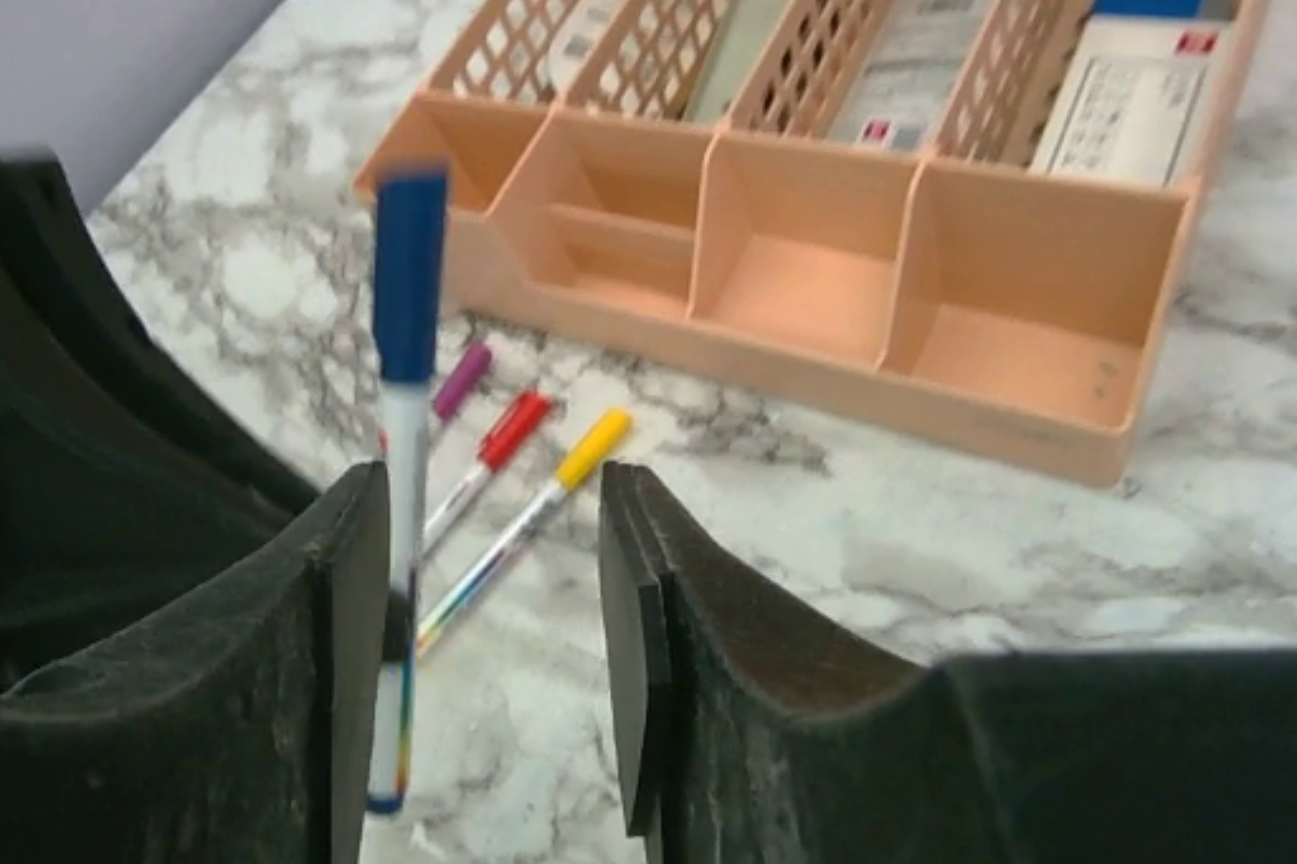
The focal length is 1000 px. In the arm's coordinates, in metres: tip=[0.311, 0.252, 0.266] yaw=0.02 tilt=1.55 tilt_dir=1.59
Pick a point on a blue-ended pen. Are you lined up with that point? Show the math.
Blue-ended pen: pixel (411, 201)
Spot straight below the gripper: (777, 841)
Error right in the image ≈ -0.011 m
Error up in the image ≈ 0.051 m
Image right, in the arm's axes = (cos(yaw), sin(yaw)) = (cos(0.02), sin(0.02)) = (1.000, 0.020)
Image up, in the arm's axes = (-sin(yaw), cos(yaw)) = (-0.020, 1.000)
Move = error right × image right + error up × image up = -0.011 × (1.000, 0.020) + 0.051 × (-0.020, 1.000) = (-0.012, 0.051) m
Target = tip + move = (0.311, 0.252) + (-0.012, 0.051) = (0.299, 0.303) m
Distance to move = √((-0.012)² + 0.051²) = 0.052 m
Lined up (within 0.02 m)? 0.052 ≥ 0.02, so no
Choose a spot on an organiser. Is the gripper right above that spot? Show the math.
Organiser: pixel (951, 292)
Spot straight below the gripper: (777, 841)
Error right in the image ≈ 0.106 m
Error up in the image ≈ 0.188 m
Image right, in the arm's axes = (cos(yaw), sin(yaw)) = (cos(0.02), sin(0.02)) = (1.000, 0.020)
Image up, in the arm's axes = (-sin(yaw), cos(yaw)) = (-0.020, 1.000)
Move = error right × image right + error up × image up = 0.106 × (1.000, 0.020) + 0.188 × (-0.020, 1.000) = (0.102, 0.190) m
Target = tip + move = (0.311, 0.252) + (0.102, 0.190) = (0.413, 0.442) m
Distance to move = √(0.102² + 0.190²) = 0.216 m
Lined up (within 0.02 m)? 0.216 ≥ 0.02, so no
